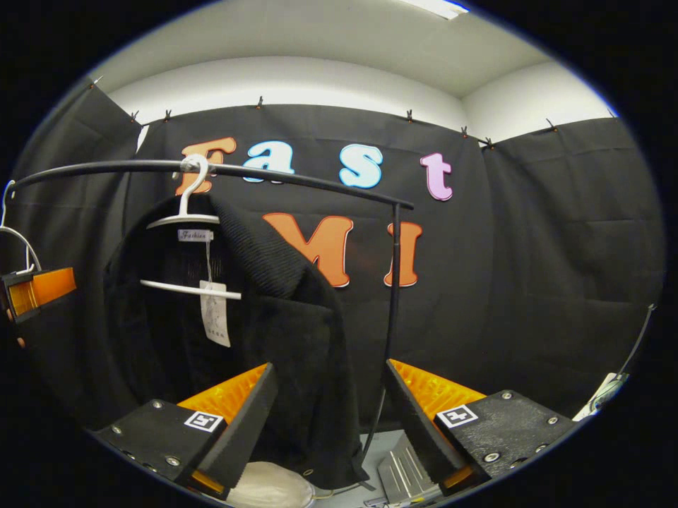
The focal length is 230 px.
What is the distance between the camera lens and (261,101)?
0.945 metres

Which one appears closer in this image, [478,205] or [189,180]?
[189,180]

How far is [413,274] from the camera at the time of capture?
1024 mm

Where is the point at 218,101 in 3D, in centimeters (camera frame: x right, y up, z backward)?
(-74.0, 111.3, -95.5)

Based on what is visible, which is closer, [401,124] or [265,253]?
[265,253]

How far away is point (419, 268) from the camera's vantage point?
1.029m

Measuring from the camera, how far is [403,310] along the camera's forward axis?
1017 mm

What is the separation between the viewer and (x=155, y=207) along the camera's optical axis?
0.760 feet

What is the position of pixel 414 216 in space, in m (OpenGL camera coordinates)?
(0.361, 0.205, -1.025)

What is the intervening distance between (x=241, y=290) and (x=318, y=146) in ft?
3.144

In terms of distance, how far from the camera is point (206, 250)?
26.0 cm

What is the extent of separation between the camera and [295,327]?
189mm

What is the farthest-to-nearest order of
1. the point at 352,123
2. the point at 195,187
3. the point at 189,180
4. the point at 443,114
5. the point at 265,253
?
the point at 443,114
the point at 352,123
the point at 189,180
the point at 195,187
the point at 265,253

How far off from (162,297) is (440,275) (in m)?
1.105

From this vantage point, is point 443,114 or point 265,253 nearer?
point 265,253

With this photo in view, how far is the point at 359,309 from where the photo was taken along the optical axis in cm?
99.0

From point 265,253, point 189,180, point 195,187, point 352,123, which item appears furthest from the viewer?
point 352,123

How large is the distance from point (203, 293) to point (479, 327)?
1.364 meters

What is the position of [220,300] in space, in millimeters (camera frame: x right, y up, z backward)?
(-156, -69, -262)

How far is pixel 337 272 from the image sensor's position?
0.970 m

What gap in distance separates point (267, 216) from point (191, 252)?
0.689 metres

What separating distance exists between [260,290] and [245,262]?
33 mm

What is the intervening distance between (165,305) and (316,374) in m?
0.269
